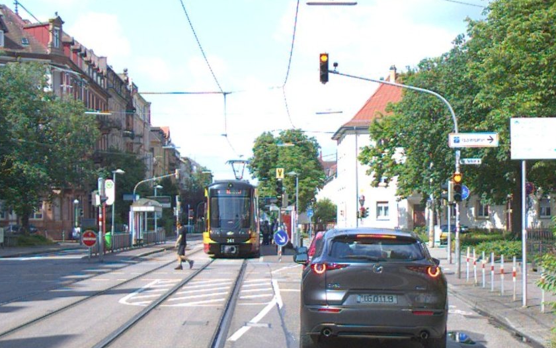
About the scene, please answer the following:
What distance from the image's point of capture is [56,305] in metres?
20.9

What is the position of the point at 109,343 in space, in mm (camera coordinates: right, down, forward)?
(-2224, 2128, 14169)

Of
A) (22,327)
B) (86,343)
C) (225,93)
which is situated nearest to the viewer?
(86,343)

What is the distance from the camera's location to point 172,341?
1421 cm

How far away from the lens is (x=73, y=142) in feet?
250

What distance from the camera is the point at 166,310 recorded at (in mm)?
19413

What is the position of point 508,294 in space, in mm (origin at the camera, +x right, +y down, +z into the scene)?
(5184, 2566, 23700)

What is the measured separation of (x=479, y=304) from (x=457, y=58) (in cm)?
2925

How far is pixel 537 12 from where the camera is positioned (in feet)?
123

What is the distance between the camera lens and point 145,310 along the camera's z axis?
19527mm

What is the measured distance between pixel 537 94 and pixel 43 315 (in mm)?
24651

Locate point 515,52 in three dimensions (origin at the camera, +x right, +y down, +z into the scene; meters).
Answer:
(8.89, -4.33, 39.79)

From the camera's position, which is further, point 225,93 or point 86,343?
point 225,93

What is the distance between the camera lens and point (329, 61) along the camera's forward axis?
3246cm

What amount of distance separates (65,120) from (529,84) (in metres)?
44.5

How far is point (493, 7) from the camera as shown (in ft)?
140

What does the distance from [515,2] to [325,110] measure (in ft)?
92.7

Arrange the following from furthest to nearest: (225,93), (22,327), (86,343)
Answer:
(225,93)
(22,327)
(86,343)

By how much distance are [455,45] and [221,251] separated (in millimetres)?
14634

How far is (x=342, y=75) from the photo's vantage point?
107 ft

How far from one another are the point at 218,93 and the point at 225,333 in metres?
21.6

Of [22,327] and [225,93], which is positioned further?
[225,93]
